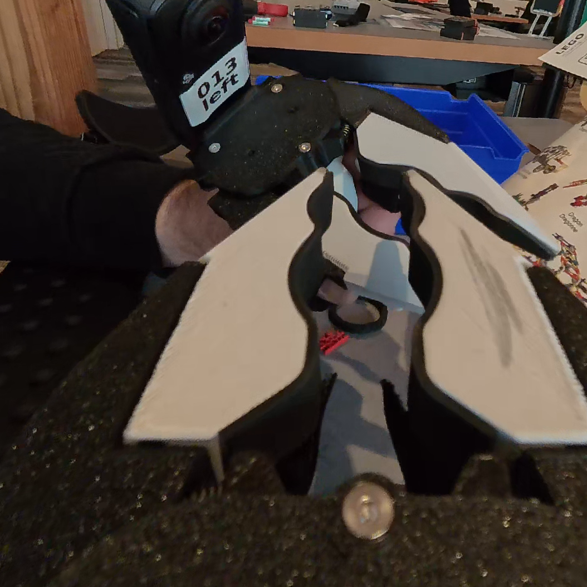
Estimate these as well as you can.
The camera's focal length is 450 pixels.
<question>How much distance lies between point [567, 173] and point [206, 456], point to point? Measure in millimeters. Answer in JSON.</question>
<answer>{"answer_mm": 228}</answer>
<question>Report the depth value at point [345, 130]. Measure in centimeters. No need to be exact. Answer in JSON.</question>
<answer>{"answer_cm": 20}</answer>
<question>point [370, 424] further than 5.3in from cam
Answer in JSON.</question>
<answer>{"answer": true}</answer>
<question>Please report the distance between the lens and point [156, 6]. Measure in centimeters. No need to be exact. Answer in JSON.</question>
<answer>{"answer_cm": 14}</answer>
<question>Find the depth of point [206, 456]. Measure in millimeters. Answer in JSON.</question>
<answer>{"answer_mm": 69}</answer>
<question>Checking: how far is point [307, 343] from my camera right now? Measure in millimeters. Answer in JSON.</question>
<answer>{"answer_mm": 80}</answer>
